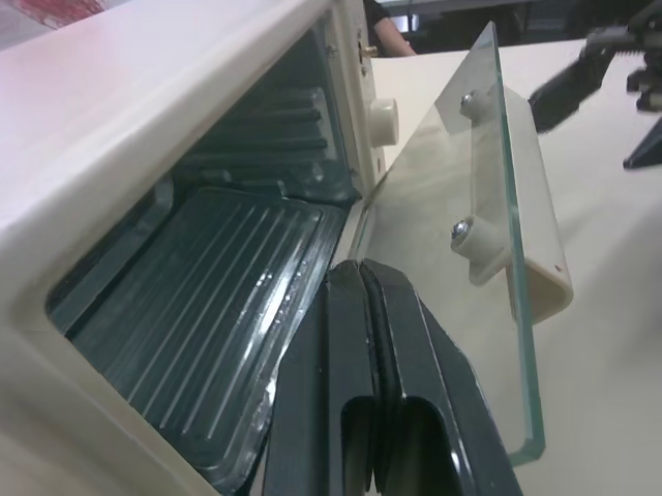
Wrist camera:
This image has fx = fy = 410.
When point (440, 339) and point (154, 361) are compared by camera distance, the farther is point (154, 361).
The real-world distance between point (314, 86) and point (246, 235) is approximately 5.0 in.
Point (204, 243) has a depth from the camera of 12.9 in.
